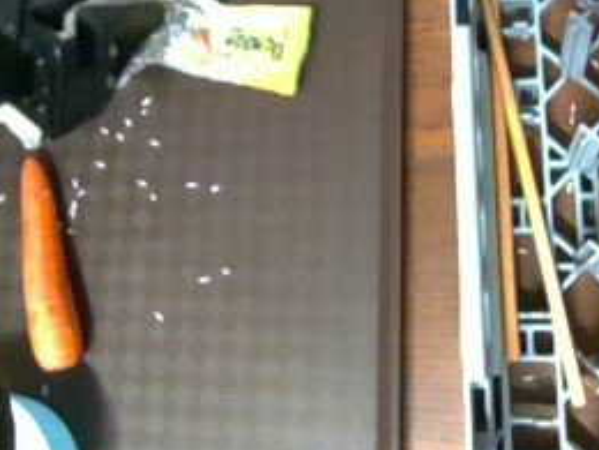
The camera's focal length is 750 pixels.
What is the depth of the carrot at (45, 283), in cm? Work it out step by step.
Actual span ≈ 13.0 cm
Endpoints: (23, 169), (62, 368)
Span in pixels = sqrt((62 - 23)^2 + (368 - 169)^2) = 203 px
Distance = focal length * actual span / span in pixels = 750 * 13.0 / 203 = 48.0 cm
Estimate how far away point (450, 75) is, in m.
0.446
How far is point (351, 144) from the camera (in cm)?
45.2
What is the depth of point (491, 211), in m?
0.375
